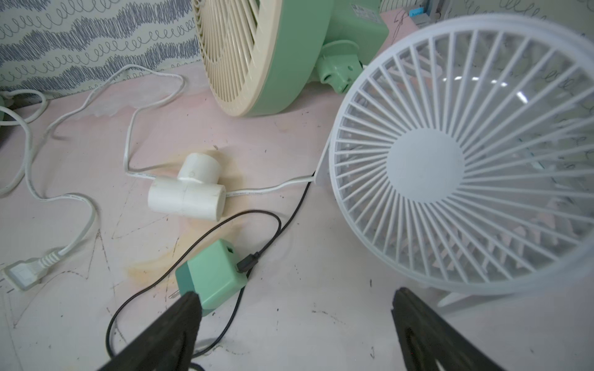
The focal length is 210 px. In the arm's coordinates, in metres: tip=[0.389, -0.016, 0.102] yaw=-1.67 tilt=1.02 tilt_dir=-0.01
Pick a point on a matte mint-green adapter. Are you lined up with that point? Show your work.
Matte mint-green adapter: pixel (209, 275)
Going straight down, the gripper lands at: (310, 309)
Offset right in the image: about -0.078 m
Offset up in the image: about 0.021 m
Image right, in the arm's axes = (cos(yaw), sin(yaw)) = (cos(-1.67), sin(-1.67)) = (-0.099, -0.995)
Image up, in the arm's axes = (-sin(yaw), cos(yaw)) = (0.995, -0.099)
Move = offset right * image right + offset up * image up = -0.078 * (-0.099, -0.995) + 0.021 * (0.995, -0.099) = (0.029, 0.076) m
Target = tip + move = (0.389, -0.016) + (0.029, 0.076) = (0.418, 0.060) m
Distance to move = sqrt(0.029^2 + 0.076^2) = 0.081 m
Lined up (within 0.02 m)? 0.081 >= 0.02, so no
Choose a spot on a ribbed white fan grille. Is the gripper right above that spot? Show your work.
Ribbed white fan grille: pixel (462, 142)
Going straight down, the gripper lands at: (310, 309)
Offset right in the image: about 0.085 m
Offset up in the image: about 0.064 m
Image right, in the arm's axes = (cos(yaw), sin(yaw)) = (cos(-1.67), sin(-1.67)) = (-0.099, -0.995)
Image up, in the arm's axes = (-sin(yaw), cos(yaw)) = (0.995, -0.099)
Move = offset right * image right + offset up * image up = 0.085 * (-0.099, -0.995) + 0.064 * (0.995, -0.099) = (0.055, -0.091) m
Target = tip + move = (0.389, -0.016) + (0.055, -0.091) = (0.444, -0.107) m
Distance to move = sqrt(0.055^2 + (-0.091)^2) = 0.106 m
Lined up (within 0.02 m)? 0.106 >= 0.02, so no
